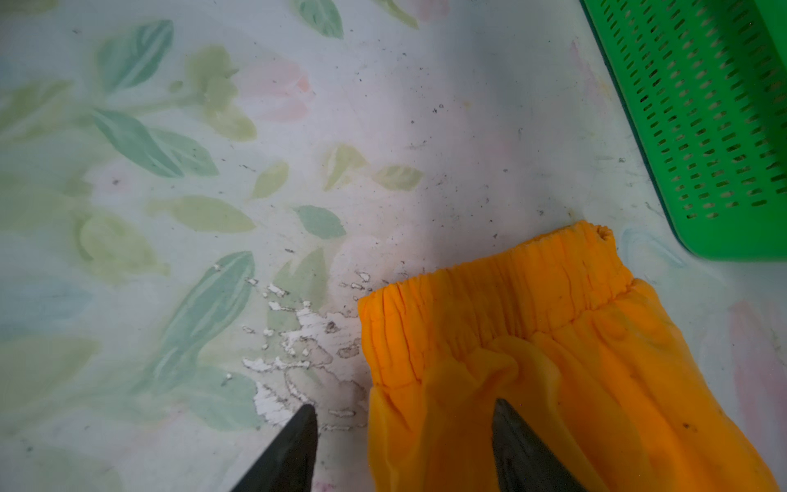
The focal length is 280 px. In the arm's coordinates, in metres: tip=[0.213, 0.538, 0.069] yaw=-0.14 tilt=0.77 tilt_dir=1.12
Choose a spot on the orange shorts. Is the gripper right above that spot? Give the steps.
Orange shorts: at (537, 325)
Spot straight below the gripper: (373, 392)
Gap right in the image ≈ 0.091 m
Gap up in the image ≈ 0.029 m
Image right, in the arm's axes = (cos(yaw), sin(yaw)) = (cos(-0.14), sin(-0.14)) = (0.990, -0.140)
Image up, in the arm's axes = (-sin(yaw), cos(yaw)) = (0.140, 0.990)
Move = gap right × image right + gap up × image up = 0.091 × (0.990, -0.140) + 0.029 × (0.140, 0.990) = (0.094, 0.016) m
Target = tip + move = (0.213, 0.538) + (0.094, 0.016) = (0.307, 0.554) m
Length of the move = √(0.094² + 0.016²) = 0.095 m
Lined up (within 0.02 m)? 0.095 ≥ 0.02, so no
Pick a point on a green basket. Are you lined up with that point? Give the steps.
Green basket: at (695, 64)
Spot straight below the gripper: (373, 392)
Gap right in the image ≈ 0.210 m
Gap up in the image ≈ 0.193 m
Image right, in the arm's axes = (cos(yaw), sin(yaw)) = (cos(-0.14), sin(-0.14)) = (0.990, -0.140)
Image up, in the arm's axes = (-sin(yaw), cos(yaw)) = (0.140, 0.990)
Move = gap right × image right + gap up × image up = 0.210 × (0.990, -0.140) + 0.193 × (0.140, 0.990) = (0.235, 0.162) m
Target = tip + move = (0.213, 0.538) + (0.235, 0.162) = (0.448, 0.700) m
Length of the move = √(0.235² + 0.162²) = 0.285 m
Lined up (within 0.02 m)? 0.285 ≥ 0.02, so no
